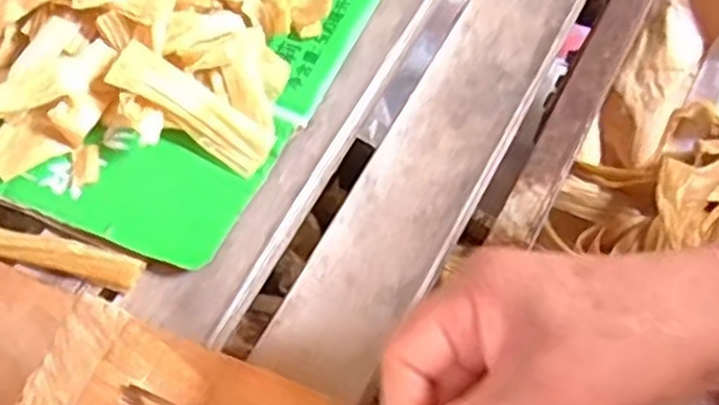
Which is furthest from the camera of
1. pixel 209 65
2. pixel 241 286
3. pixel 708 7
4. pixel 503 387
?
pixel 708 7

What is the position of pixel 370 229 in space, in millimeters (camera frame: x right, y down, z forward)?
(6, 13, 407)

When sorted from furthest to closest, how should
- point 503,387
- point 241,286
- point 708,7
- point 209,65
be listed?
1. point 708,7
2. point 209,65
3. point 241,286
4. point 503,387

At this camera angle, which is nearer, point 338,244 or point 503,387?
point 503,387

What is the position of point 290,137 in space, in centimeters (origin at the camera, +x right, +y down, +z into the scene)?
(-3.6, -3.4, 42.7)

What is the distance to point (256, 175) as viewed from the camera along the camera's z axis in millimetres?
415

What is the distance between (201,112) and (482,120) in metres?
0.147

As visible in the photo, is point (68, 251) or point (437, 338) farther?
point (68, 251)

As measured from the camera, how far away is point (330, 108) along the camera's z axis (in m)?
0.445

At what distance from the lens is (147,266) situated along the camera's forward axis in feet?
1.317

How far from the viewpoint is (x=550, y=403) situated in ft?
0.802

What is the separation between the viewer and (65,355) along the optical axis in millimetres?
257

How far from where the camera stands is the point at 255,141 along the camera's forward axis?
418mm

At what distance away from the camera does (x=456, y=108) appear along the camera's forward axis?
441 mm

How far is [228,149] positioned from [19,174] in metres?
0.109

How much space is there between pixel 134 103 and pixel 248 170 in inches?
2.61

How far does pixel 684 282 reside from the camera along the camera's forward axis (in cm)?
25.6

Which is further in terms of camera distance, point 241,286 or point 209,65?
point 209,65

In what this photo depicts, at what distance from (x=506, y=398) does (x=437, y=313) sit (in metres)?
0.037

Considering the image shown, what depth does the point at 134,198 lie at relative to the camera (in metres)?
0.411

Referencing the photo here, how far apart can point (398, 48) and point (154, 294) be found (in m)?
0.190

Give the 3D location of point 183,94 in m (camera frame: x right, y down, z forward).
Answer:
(-0.089, -0.055, 0.415)

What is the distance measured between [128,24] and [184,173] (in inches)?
3.32
